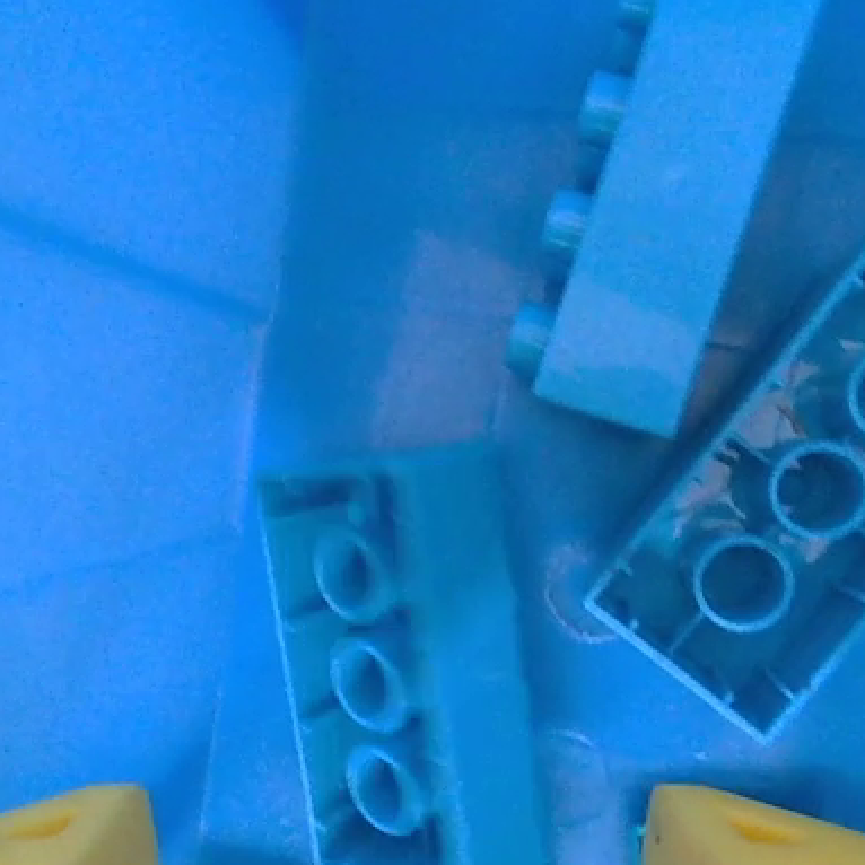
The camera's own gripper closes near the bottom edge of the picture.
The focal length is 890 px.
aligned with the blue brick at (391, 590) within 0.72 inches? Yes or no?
yes

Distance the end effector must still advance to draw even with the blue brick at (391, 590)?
The blue brick at (391, 590) is 0.037 meters ahead.

